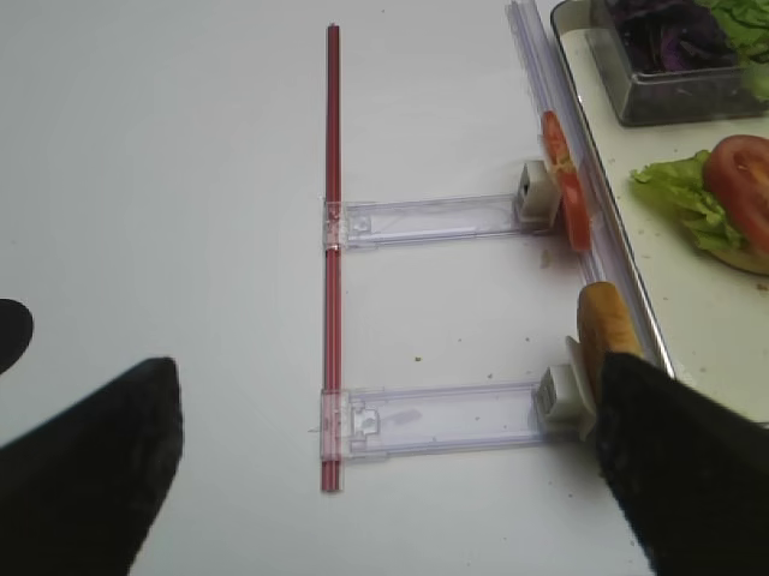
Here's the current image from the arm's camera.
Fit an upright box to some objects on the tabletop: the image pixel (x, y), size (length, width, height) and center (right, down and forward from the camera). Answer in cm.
- clear plastic rail: [531, 208], [15.2, 3.5, 4.4], [3.4, -5.8, 38.7] cm

